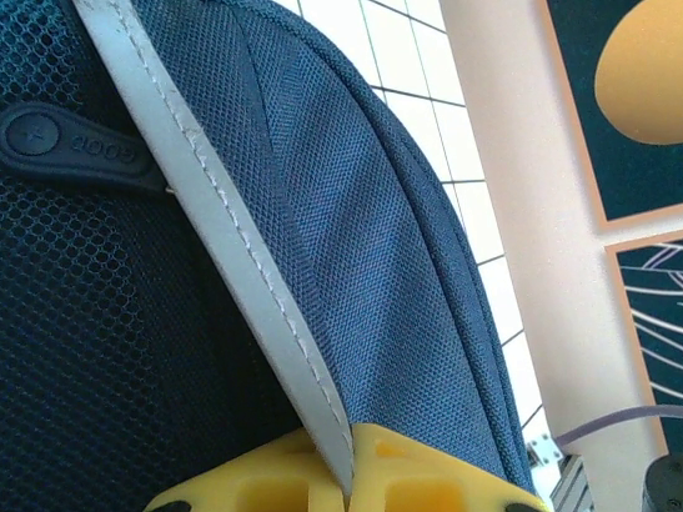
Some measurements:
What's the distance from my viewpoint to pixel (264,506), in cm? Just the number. 7.1
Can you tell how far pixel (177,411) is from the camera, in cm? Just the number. 9.0
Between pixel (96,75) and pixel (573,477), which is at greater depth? pixel (573,477)
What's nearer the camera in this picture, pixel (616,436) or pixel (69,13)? pixel (69,13)
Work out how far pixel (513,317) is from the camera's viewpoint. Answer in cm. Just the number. 62.9
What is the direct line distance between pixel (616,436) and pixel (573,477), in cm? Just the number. 8.1
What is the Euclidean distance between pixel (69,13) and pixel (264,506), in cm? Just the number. 9.1
